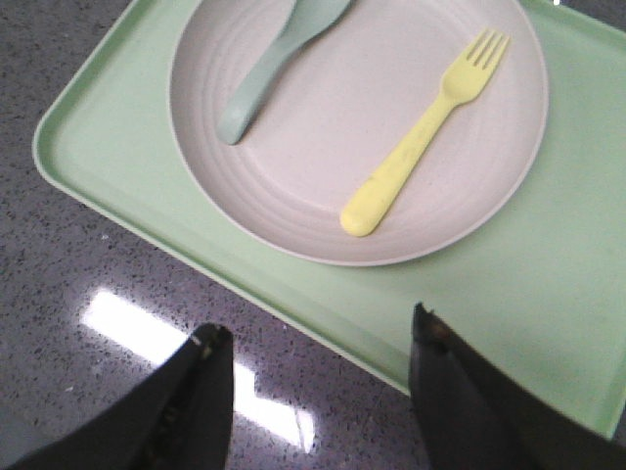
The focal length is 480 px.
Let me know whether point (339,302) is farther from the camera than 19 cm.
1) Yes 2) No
1)
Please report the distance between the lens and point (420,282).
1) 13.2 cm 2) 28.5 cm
2)
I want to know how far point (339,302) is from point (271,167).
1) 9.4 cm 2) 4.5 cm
1)
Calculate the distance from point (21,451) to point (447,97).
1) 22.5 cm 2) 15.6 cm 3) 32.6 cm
3)
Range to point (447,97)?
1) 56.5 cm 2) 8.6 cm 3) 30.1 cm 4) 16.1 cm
3)
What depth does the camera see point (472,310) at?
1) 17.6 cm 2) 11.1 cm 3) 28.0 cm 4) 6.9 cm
3)
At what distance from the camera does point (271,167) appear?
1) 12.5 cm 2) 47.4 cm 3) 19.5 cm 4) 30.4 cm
4)
